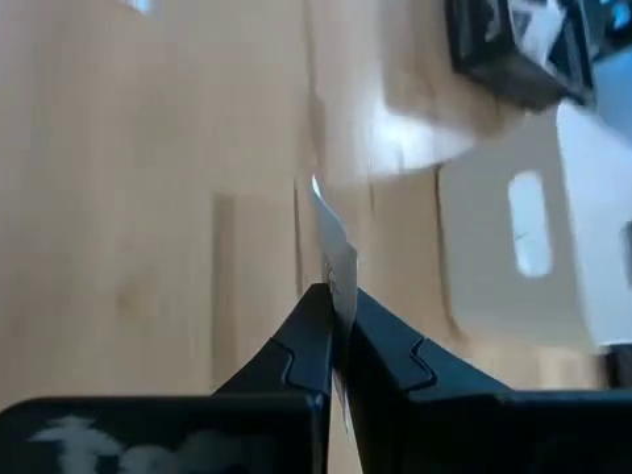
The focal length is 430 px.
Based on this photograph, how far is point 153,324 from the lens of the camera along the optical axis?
156 millimetres

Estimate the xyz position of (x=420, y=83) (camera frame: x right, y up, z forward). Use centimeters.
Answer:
(7.3, 10.7, 30.1)

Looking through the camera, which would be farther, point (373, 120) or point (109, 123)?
point (373, 120)

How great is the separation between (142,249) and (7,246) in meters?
0.04

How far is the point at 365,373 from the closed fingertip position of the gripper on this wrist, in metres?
0.03

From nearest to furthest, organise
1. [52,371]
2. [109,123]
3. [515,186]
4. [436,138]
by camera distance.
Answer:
[52,371] < [109,123] < [515,186] < [436,138]

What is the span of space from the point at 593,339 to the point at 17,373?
0.785ft

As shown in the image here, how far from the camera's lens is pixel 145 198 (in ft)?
0.53

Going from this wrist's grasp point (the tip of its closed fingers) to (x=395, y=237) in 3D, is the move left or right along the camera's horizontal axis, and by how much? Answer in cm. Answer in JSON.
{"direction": "right", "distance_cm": 4.0}

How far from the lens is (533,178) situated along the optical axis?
0.24 meters

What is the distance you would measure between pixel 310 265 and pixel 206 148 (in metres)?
0.07

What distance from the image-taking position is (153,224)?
16.3 cm

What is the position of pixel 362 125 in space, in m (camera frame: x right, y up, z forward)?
(0.027, 0.065, 0.253)

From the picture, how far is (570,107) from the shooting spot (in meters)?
0.24

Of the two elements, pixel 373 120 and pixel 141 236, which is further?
pixel 373 120

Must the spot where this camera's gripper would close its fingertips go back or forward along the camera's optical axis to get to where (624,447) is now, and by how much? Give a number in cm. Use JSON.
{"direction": "back", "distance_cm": 7.2}

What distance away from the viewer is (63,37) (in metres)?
0.15

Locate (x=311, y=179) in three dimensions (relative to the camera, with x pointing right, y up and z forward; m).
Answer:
(-0.003, 0.029, 0.219)

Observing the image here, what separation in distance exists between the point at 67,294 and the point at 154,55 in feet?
0.33

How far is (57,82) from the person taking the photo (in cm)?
14.8

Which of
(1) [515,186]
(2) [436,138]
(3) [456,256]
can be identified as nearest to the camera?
(1) [515,186]

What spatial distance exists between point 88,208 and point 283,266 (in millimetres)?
86

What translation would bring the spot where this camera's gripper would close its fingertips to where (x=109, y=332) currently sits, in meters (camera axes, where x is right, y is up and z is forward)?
(-0.079, -0.015, 0.037)

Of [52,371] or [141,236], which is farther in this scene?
[141,236]

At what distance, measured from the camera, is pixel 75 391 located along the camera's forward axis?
0.14 meters

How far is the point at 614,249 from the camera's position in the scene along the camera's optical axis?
0.36 metres

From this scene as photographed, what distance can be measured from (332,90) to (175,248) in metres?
0.13
